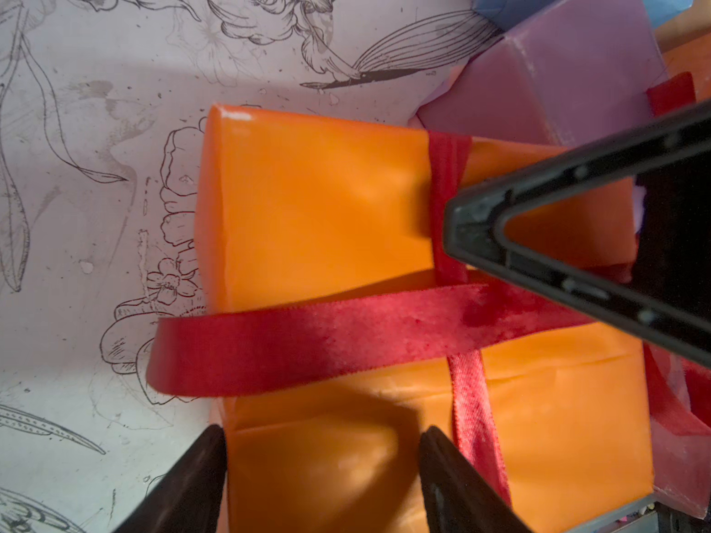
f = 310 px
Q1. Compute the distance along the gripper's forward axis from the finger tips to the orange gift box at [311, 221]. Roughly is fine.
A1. The orange gift box at [311, 221] is 0.02 metres ahead.

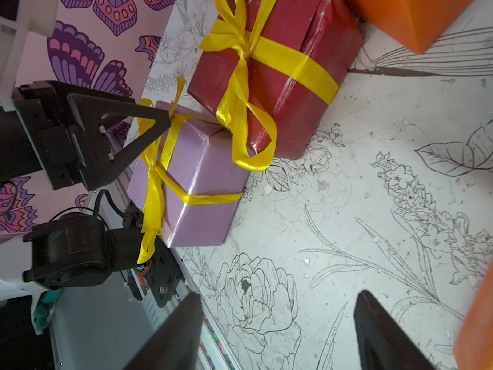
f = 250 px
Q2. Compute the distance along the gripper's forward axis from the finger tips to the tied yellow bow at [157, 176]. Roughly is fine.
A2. The tied yellow bow at [157, 176] is 0.19 metres ahead.

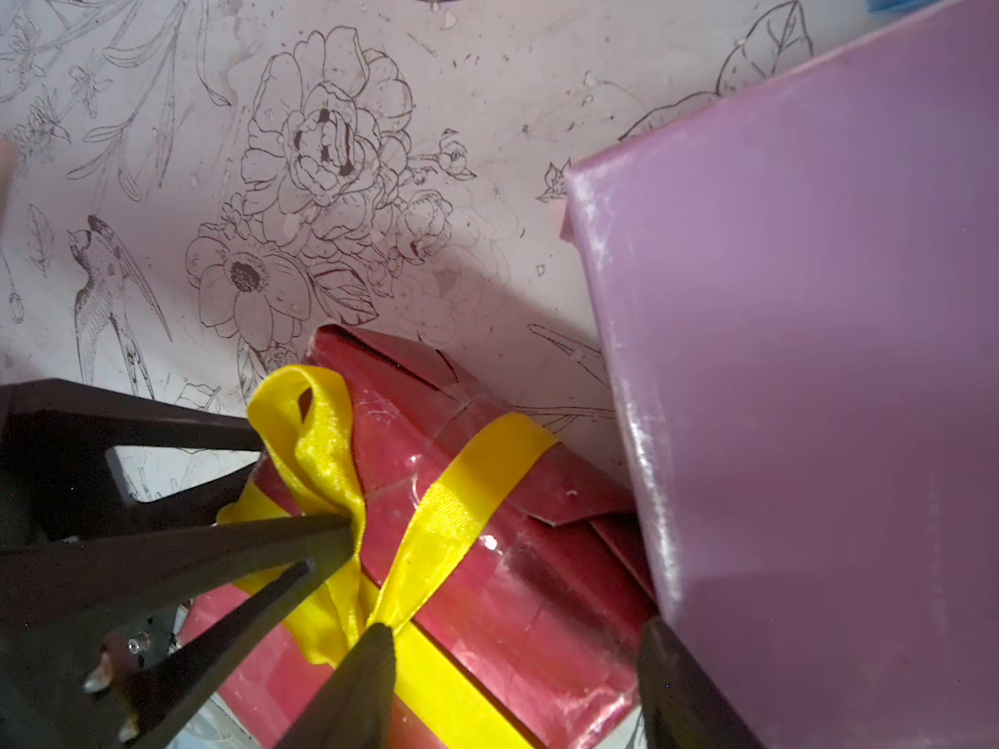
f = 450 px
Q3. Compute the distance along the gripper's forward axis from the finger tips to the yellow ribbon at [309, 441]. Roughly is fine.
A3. The yellow ribbon at [309, 441] is 0.05 metres ahead.

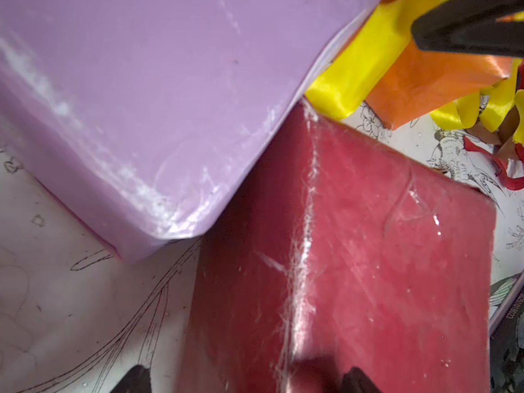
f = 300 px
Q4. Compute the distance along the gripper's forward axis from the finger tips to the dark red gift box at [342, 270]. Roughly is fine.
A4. The dark red gift box at [342, 270] is 0.02 metres ahead.

